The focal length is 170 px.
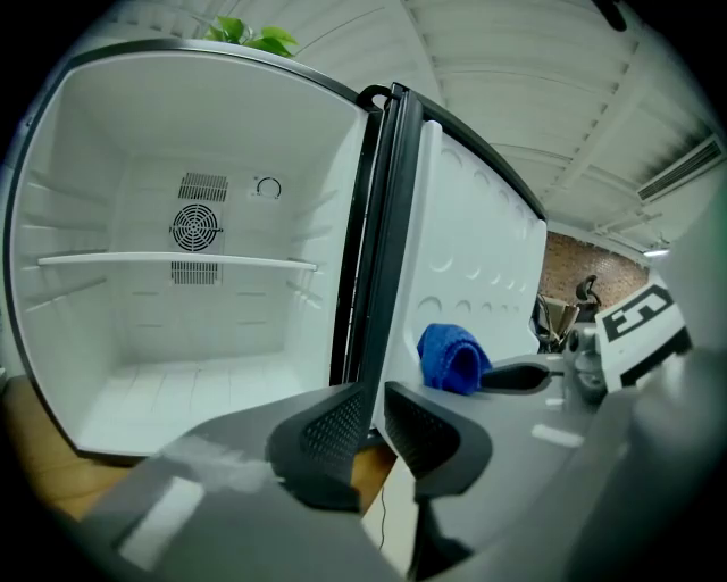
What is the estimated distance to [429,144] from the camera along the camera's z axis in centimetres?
13.0

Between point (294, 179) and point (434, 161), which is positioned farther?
point (294, 179)

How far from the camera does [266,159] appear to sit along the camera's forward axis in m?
0.23

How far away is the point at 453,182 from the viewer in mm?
167

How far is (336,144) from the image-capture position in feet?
0.56

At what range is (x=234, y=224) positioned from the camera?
0.821 feet

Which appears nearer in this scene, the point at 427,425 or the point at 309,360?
the point at 427,425

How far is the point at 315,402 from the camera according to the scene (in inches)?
3.01

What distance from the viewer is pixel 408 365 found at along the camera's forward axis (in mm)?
151

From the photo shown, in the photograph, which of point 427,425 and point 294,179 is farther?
point 294,179

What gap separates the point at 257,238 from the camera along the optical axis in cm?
28.1

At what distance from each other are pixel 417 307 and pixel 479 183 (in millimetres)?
189

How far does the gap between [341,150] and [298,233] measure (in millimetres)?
144

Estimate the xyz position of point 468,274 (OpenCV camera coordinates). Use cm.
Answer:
(13.0, -2.8, 20.6)

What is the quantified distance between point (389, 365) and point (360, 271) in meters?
0.10

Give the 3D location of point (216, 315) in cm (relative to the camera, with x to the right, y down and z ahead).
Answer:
(-29.5, 3.8, 26.5)

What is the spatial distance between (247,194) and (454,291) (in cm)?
38.3
